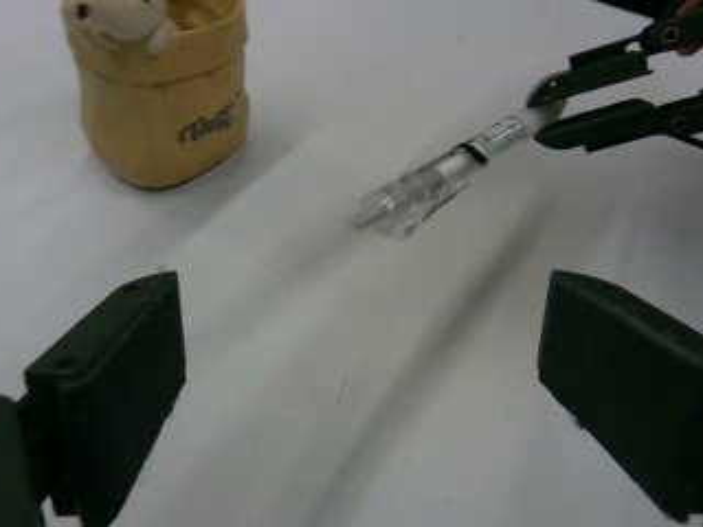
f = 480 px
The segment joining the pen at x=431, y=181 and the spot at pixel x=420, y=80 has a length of 21.8 cm.
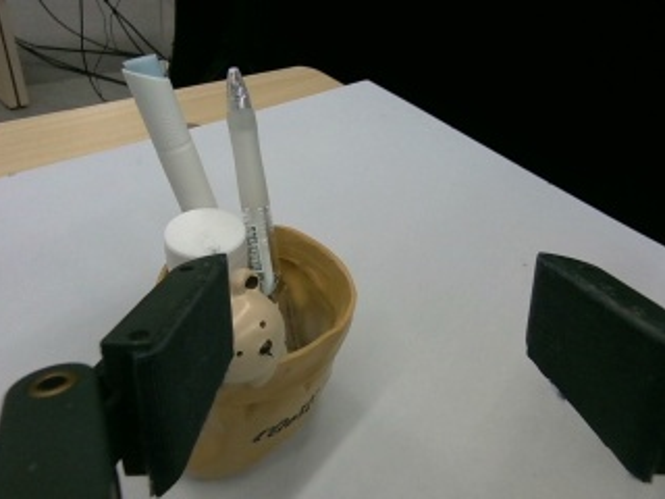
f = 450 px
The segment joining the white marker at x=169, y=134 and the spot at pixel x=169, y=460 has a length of 11.1 cm.
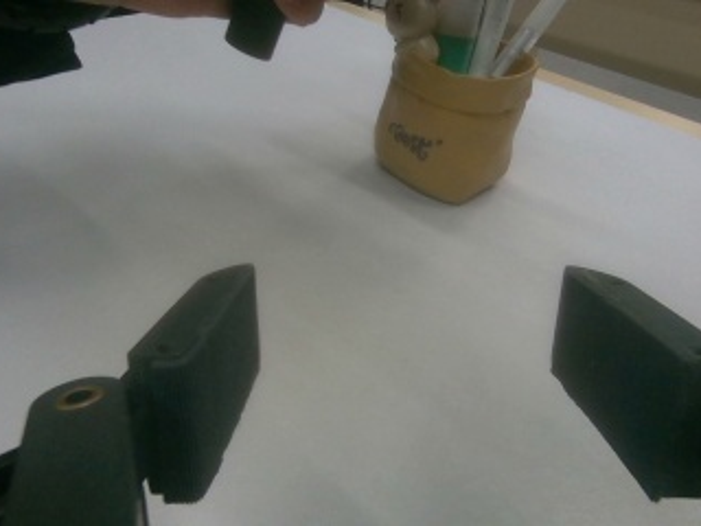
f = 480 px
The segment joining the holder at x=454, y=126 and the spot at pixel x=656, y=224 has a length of 14.7 cm.
